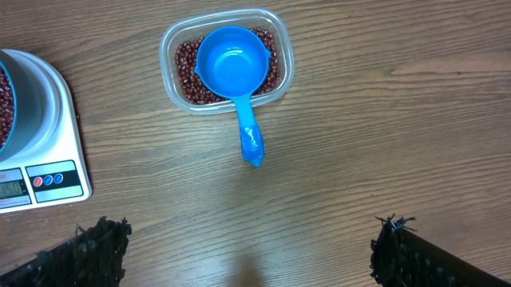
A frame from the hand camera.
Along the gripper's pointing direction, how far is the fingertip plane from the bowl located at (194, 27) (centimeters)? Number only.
27.6
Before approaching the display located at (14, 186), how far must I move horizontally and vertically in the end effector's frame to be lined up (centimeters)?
left 33.9 and down 13.7
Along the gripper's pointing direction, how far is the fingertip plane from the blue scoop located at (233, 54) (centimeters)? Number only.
29.8
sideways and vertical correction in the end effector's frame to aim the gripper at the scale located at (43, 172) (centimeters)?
left 29.8 and down 11.8
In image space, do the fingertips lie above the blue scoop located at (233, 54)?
no
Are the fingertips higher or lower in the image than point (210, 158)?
lower
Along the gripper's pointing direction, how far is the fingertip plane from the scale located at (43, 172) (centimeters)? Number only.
23.7
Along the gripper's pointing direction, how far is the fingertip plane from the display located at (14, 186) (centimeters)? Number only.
23.0
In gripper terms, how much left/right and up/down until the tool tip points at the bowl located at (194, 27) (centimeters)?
left 7.4 and up 6.8
